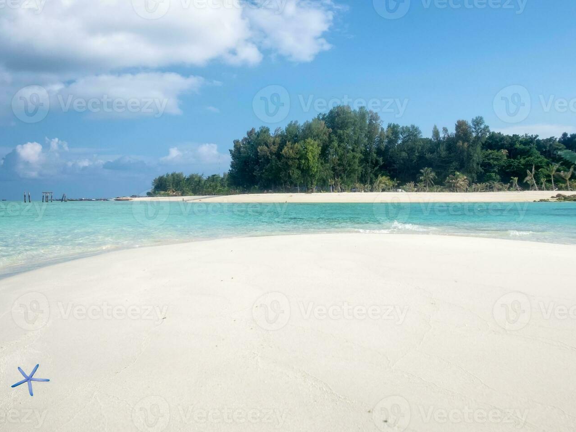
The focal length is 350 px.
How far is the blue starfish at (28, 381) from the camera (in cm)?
234.4
